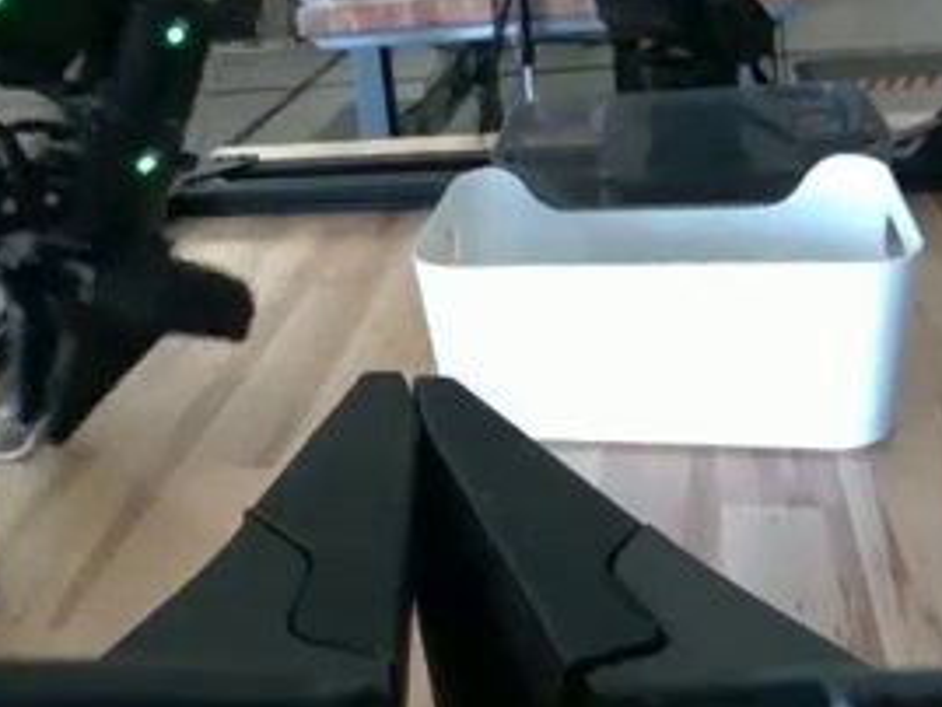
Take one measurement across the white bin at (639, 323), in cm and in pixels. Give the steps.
True size ≈ 17.5 cm
Opposite edges: (425, 302), (908, 302)
Size in pixels = 908 − 425 = 483 px
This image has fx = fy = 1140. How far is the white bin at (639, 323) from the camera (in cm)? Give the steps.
Depth = focal length × true size / size in pixels = 1140 × 17.5 / 483 = 41.3 cm
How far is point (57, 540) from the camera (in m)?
0.451
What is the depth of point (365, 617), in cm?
6.2
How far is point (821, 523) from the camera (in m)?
0.397
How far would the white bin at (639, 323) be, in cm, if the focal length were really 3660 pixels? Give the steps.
Depth = focal length × true size / size in pixels = 3660 × 17.5 / 483 = 132.6 cm
